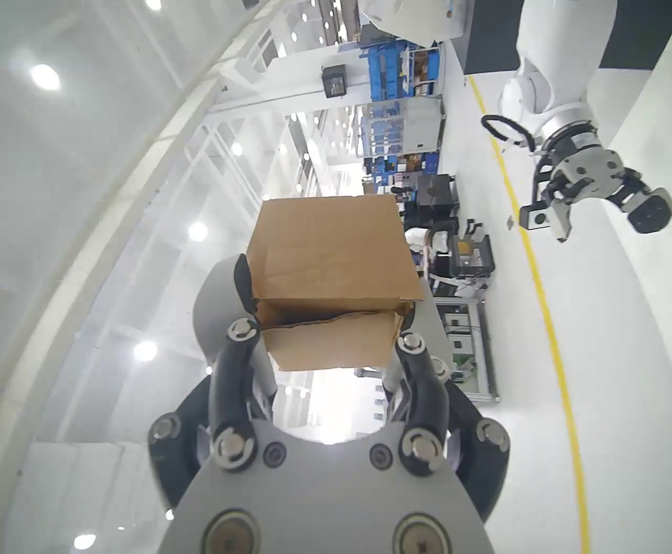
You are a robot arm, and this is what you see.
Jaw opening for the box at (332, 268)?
7.2 cm
